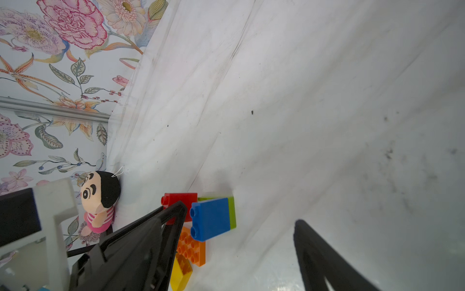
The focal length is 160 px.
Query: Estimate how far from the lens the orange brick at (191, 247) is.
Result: 218mm
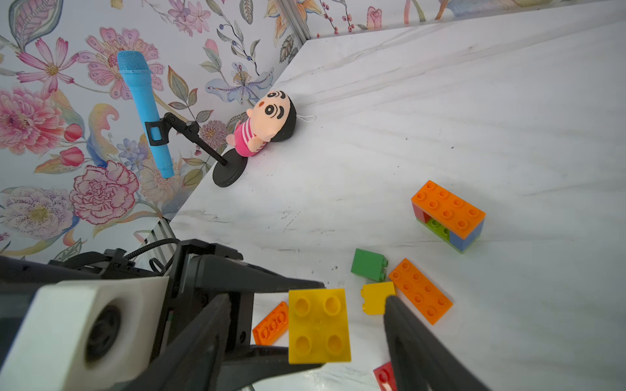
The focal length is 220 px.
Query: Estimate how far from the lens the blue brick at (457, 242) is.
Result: 238mm
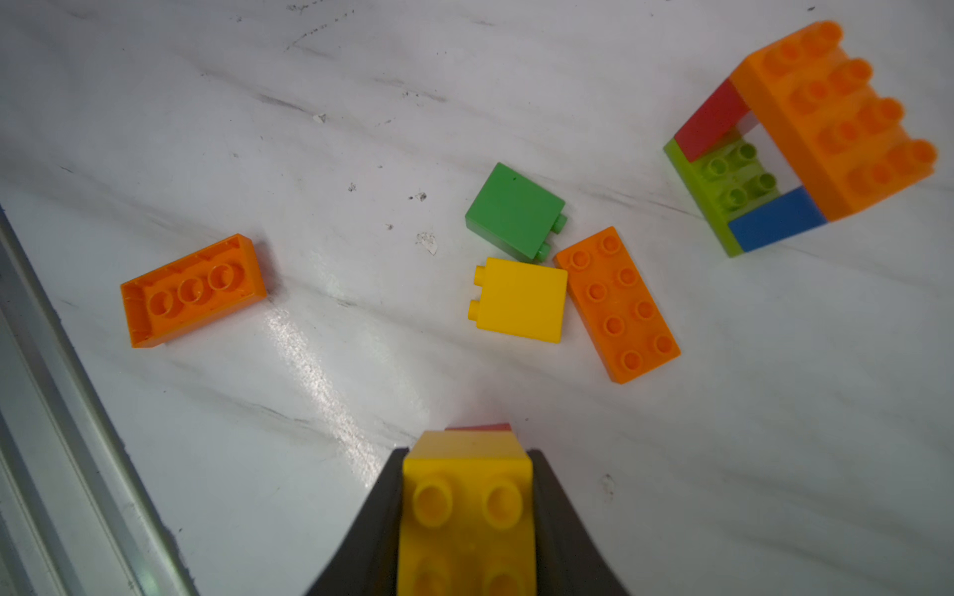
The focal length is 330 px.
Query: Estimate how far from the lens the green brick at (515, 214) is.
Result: 159mm
